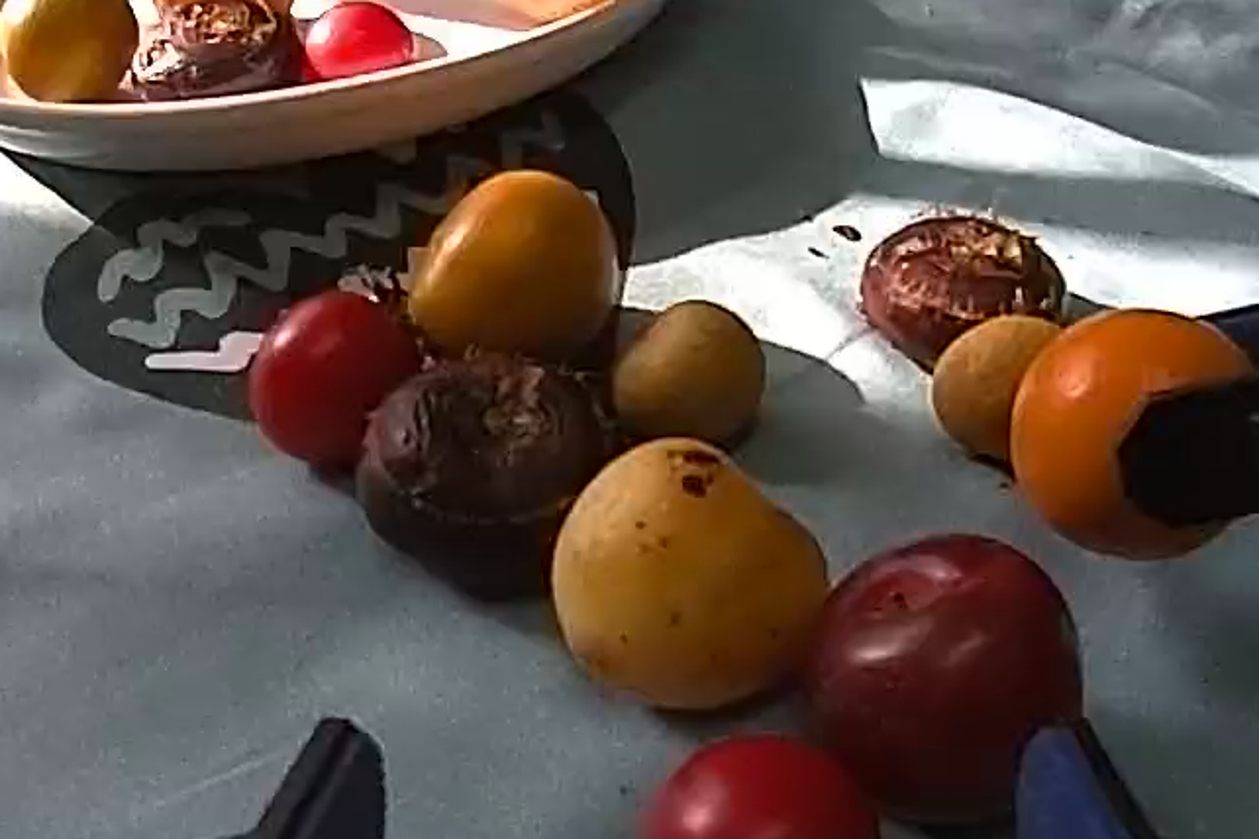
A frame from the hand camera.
(1) To end up at the yellow-green fruit @ <681, 583>, should the orange fruit @ <1085, 389> be nudged left or right?
Solution: Left
(2) Is the yellow-green fruit @ <681, 583> too wide to fit between the fingers when they open to 7 centimeters? Return a boolean.
Solution: False
(3) To get the yellow-green fruit @ <681, 583> onto the orange fruit @ <1085, 389>, is the required image direction down or up?
Solution: Up
